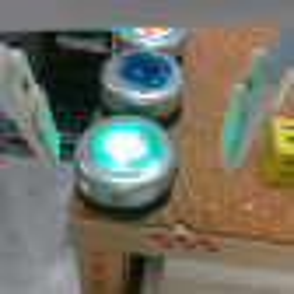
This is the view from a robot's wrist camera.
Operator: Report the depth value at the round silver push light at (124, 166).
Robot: Close to 22.7 cm.
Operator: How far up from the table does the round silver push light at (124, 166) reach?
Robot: I'd say 4.0 cm.
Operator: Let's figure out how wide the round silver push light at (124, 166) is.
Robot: 6.2 cm wide.
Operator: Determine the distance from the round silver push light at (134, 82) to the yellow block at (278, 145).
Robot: Just about 11.2 cm.
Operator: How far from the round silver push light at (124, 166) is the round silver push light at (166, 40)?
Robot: Somewhere around 14.3 cm.
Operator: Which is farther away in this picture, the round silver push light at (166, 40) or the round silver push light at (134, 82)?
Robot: The round silver push light at (166, 40) lies farther out.
